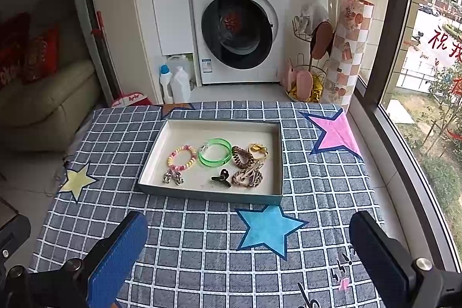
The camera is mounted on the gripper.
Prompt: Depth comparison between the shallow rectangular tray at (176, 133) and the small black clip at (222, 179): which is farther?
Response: The more distant is the shallow rectangular tray.

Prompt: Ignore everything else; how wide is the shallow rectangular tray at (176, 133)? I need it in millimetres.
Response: Roughly 304 millimetres.

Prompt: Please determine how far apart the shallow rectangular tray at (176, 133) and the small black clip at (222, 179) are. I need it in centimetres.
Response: Close to 20.0 centimetres.

